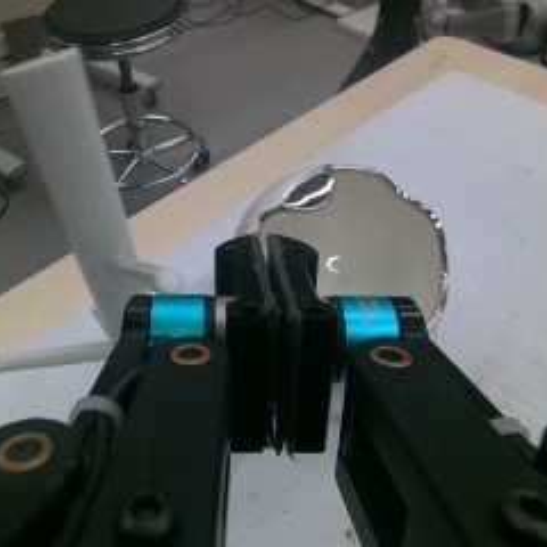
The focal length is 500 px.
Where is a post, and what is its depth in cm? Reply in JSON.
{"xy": [71, 194], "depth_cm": 15.3}
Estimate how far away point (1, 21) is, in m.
2.048
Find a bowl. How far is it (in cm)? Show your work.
Pixel: (368, 224)
Endpoints: (280, 181), (442, 303)
Size in pixels = √((442 − 280)² + (303 − 181)²) = 203 px
True size ≈ 12.0 cm
Distance from the camera = focal length × true size ÷ size in pixels = 500 × 12.0 ÷ 203 = 29.6 cm
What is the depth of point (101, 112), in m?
1.722
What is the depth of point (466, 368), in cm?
34.0
